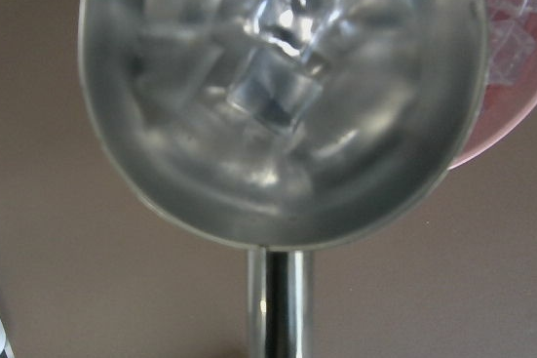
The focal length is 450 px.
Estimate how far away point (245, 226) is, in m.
0.105
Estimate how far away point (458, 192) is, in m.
0.287
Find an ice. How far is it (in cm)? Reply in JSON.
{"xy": [513, 46], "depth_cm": 21.2}
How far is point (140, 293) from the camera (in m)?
0.310
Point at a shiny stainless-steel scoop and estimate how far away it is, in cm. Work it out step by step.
Pixel: (284, 83)
Opposite edges: (117, 165), (446, 165)
Span in the image = 446 - 117 = 329 px
Real span ≈ 7.7 cm
Distance = focal length · real span / span in the image = 450 · 7.7 / 329 = 10.5 cm
